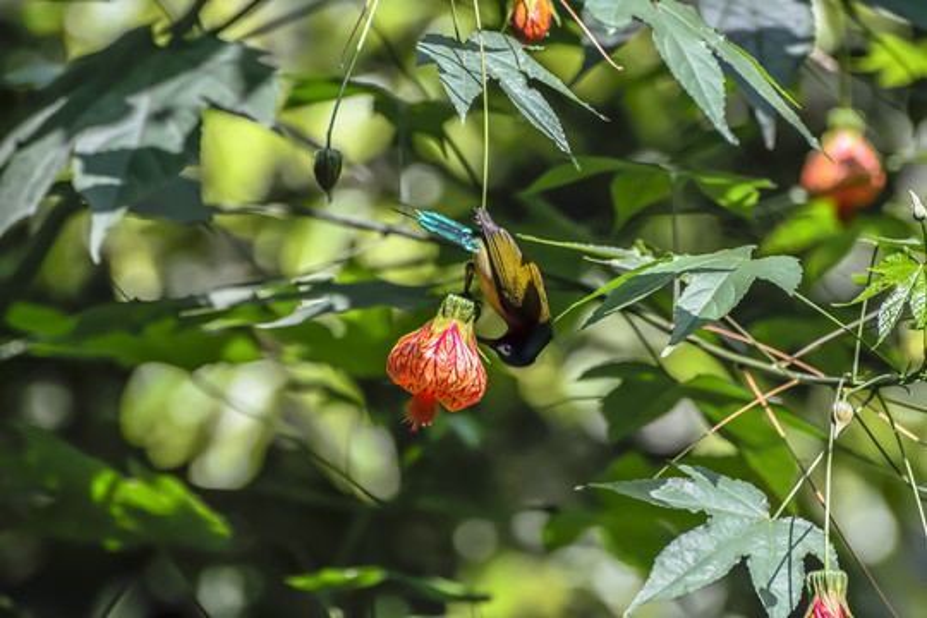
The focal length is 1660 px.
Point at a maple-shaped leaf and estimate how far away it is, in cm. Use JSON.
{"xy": [701, 285], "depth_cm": 53.6}
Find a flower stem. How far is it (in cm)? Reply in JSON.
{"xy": [828, 498], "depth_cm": 54.0}
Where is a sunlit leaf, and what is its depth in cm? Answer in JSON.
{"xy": [381, 577], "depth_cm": 73.4}
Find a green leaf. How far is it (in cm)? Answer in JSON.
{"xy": [129, 333], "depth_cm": 73.1}
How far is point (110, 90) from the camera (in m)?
0.640
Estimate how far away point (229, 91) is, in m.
0.628
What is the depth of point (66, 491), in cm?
76.8
